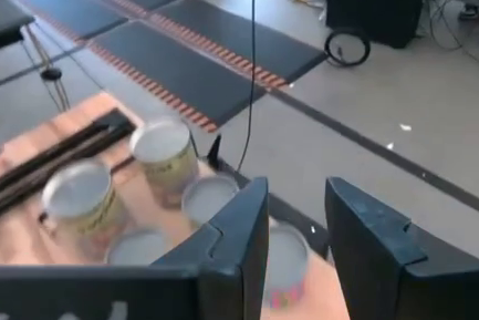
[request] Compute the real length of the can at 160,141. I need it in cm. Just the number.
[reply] 8.8
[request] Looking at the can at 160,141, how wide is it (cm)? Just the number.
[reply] 5.8
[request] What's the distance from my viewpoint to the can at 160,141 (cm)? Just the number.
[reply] 40.8
